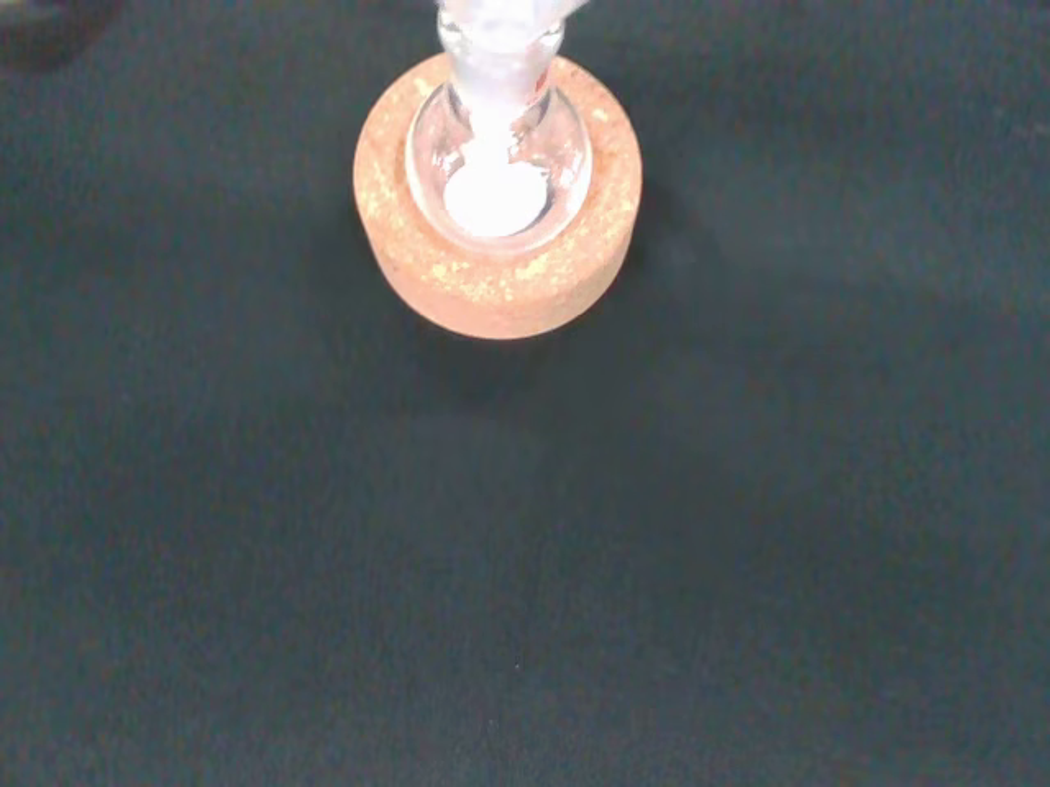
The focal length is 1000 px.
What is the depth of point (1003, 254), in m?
0.301
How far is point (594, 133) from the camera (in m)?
0.276
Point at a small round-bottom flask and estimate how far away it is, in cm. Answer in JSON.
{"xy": [497, 154], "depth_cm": 25.6}
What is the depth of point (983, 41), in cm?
32.0
